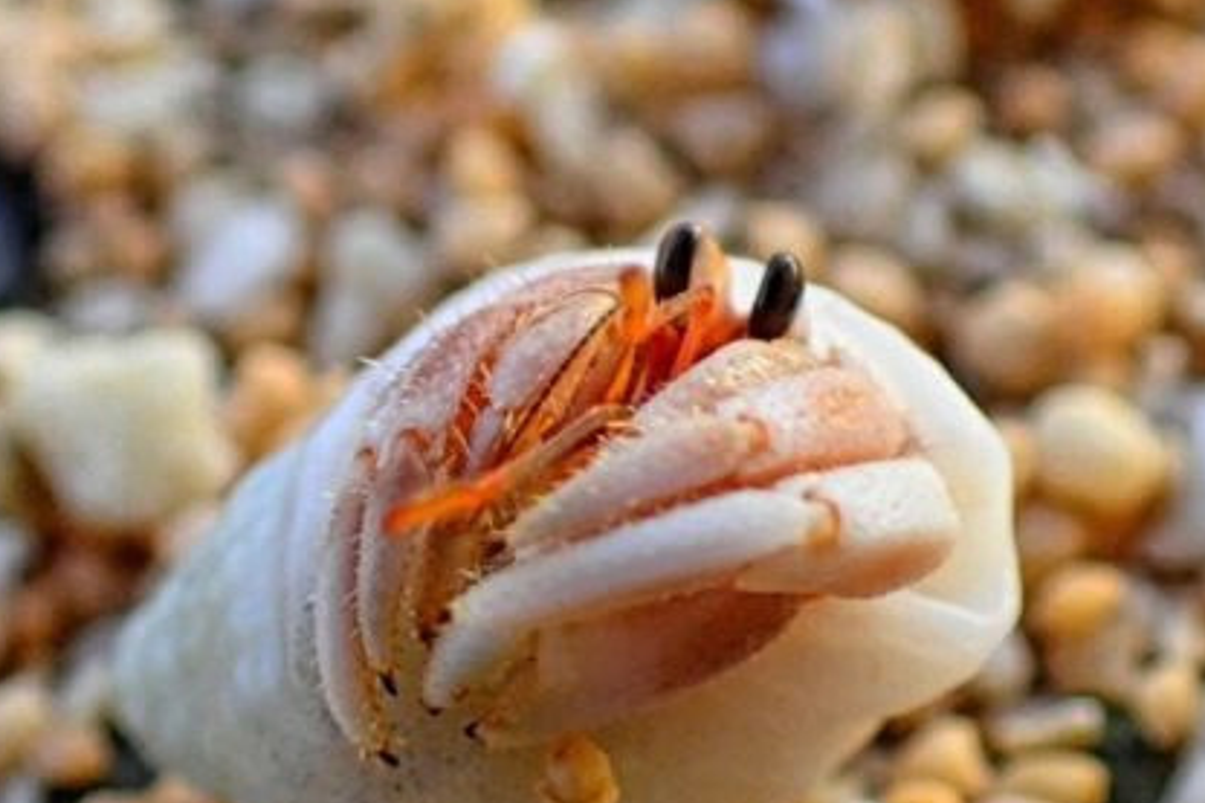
Q1. Tell me the distance between the white pebble seen at 114,415 and the white seashell seen at 580,589.
A1. About 2.0 cm.

